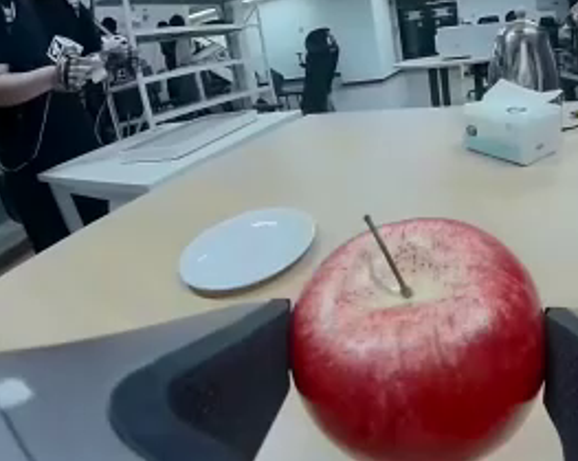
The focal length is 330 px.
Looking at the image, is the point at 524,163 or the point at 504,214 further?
the point at 524,163

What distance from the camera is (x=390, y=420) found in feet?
0.237

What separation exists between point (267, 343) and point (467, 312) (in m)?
0.053

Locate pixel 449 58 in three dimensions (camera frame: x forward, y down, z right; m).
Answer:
(2.107, -1.315, 1.169)

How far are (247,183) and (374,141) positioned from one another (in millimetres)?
259

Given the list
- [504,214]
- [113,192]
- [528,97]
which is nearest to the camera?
[504,214]

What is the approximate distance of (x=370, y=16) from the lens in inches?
172.59

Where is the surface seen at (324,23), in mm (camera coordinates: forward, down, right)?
(4818, -3336, 380)

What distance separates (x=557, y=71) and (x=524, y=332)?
0.625 metres

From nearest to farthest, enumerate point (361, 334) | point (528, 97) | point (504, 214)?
point (361, 334) < point (504, 214) < point (528, 97)

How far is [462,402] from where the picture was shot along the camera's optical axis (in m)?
0.065

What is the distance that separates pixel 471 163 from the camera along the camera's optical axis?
43.1 cm

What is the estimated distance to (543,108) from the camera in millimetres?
341

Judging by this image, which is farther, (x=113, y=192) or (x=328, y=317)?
(x=113, y=192)

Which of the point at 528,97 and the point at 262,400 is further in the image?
the point at 528,97

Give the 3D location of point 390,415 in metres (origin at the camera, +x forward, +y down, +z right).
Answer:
(0.072, 0.043, 0.020)

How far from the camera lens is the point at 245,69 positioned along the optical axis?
443.6cm

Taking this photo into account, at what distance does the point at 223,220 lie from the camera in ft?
1.626

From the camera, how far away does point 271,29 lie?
531.3 centimetres

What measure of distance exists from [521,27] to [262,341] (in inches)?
26.11

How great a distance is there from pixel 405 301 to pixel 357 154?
0.542 metres

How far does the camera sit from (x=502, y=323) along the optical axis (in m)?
0.064

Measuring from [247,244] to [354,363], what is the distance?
1.096 ft
